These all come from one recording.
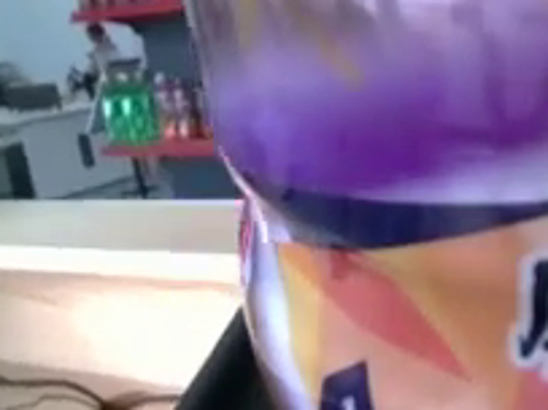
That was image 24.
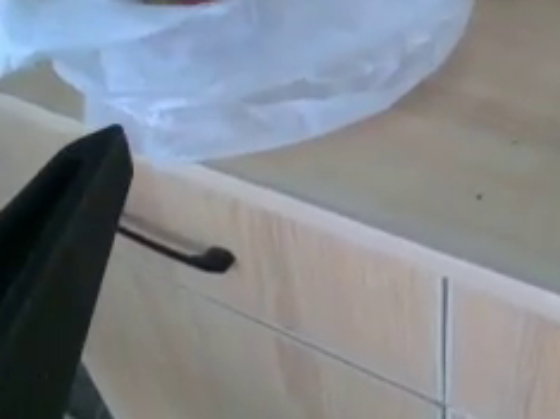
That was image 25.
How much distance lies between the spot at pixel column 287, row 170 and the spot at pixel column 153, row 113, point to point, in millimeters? Around 81 millimetres.
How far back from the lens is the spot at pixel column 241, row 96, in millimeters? Around 444 millimetres.
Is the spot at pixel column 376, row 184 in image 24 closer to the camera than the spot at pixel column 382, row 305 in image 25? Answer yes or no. Yes.
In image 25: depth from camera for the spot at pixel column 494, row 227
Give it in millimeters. Around 396 millimetres.
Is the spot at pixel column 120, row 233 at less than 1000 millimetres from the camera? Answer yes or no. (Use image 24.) Yes.
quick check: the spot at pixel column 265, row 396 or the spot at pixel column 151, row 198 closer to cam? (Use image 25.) The spot at pixel column 151, row 198.
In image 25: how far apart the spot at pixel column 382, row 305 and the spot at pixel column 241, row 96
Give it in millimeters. Around 143 millimetres.
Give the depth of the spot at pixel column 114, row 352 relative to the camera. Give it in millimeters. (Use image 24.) Around 845 millimetres.
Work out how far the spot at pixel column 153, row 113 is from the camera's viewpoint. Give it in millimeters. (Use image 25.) Around 449 millimetres.
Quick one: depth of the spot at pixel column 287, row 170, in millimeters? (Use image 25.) Around 450 millimetres.
